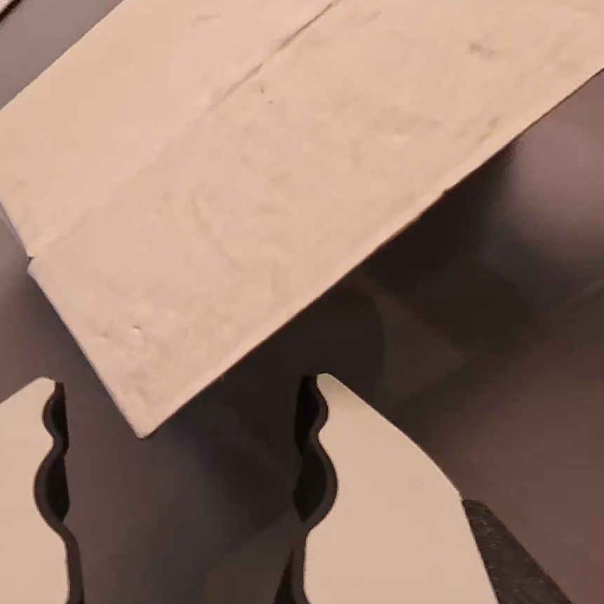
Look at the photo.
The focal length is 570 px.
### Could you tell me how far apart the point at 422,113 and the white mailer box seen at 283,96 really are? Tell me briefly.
~2.9 centimeters

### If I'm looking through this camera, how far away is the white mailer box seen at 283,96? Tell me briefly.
13.4 centimeters, roughly.

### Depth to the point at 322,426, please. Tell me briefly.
10.8 centimeters or so.

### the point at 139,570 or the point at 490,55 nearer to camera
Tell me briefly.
Should be the point at 490,55.

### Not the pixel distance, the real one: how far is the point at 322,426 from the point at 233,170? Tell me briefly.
About 5.8 centimeters.

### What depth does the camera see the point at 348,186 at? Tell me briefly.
12.3 centimeters.

